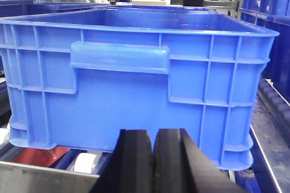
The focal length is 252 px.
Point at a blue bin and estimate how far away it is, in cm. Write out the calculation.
Position in the image: (130, 86)
Endpoints: (3, 65), (255, 93)
Size in the image = √((255 - 3)² + (93 - 65)²) = 254 px
Physical size ≈ 28.6 cm
Distance from the camera = focal length · physical size / size in the image = 252 · 28.6 / 254 = 28.4 cm
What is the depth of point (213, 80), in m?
0.27
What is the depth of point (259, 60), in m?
0.25
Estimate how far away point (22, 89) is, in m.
0.29
